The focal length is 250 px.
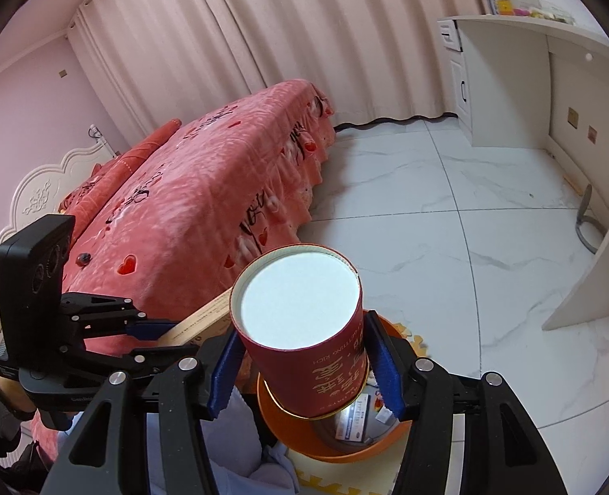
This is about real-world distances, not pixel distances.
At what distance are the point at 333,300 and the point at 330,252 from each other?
24 mm

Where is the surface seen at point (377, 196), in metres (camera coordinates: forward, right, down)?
(1.049, 0.319, -0.226)

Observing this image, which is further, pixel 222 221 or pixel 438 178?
pixel 438 178

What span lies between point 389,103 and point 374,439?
172.7 cm

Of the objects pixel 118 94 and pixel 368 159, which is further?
pixel 118 94

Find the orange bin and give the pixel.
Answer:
(299, 441)

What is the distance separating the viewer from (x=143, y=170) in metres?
1.026

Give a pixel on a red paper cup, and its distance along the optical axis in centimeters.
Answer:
[303, 326], 8.4 centimeters

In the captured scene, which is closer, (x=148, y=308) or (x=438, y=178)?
(x=148, y=308)

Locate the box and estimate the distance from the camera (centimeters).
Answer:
(202, 319), 17.1 centimeters

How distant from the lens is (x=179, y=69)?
1.406m

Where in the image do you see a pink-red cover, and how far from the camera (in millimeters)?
(190, 189), 508 millimeters

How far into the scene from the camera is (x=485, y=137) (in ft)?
3.251

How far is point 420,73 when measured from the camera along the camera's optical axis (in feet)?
3.777

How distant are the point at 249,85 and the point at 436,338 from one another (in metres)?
1.720

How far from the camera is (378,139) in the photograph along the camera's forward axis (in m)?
1.401

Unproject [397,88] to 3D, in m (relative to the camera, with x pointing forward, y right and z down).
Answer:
(1.287, 0.596, -1.016)

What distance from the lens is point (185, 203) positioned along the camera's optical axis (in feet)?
1.583

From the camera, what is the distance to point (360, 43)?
3.646ft

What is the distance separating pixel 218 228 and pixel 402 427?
0.508m

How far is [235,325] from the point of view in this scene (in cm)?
8.6
